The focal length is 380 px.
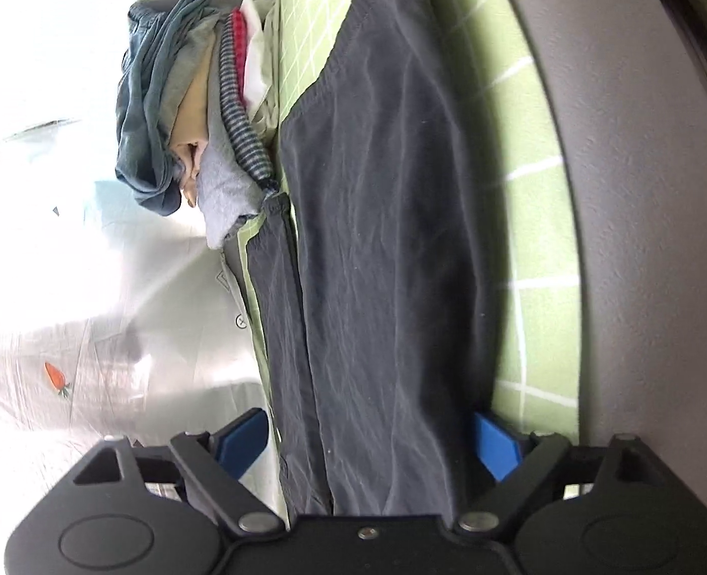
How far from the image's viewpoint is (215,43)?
0.432m

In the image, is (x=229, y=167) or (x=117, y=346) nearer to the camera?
(x=229, y=167)

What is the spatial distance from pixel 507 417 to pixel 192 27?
0.594 meters

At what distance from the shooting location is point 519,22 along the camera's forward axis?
0.107 meters

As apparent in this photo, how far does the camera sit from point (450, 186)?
150mm

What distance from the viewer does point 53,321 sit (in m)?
0.527

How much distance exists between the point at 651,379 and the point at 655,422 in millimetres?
14

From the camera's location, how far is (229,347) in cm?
72.3

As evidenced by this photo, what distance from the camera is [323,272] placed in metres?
0.317

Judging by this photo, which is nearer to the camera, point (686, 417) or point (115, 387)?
point (686, 417)

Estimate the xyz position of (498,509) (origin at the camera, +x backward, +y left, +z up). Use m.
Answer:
(-0.058, -0.027, -0.041)

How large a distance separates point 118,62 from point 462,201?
2.494 feet

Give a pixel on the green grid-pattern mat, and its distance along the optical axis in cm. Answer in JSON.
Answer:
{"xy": [531, 223], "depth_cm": 12.0}

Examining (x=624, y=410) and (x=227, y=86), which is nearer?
(x=624, y=410)

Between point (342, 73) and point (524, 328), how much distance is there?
0.209 m

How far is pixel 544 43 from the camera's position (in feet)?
0.327

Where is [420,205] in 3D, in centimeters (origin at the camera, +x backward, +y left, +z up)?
(-15.4, -2.8, 3.5)

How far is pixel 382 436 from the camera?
0.784 ft
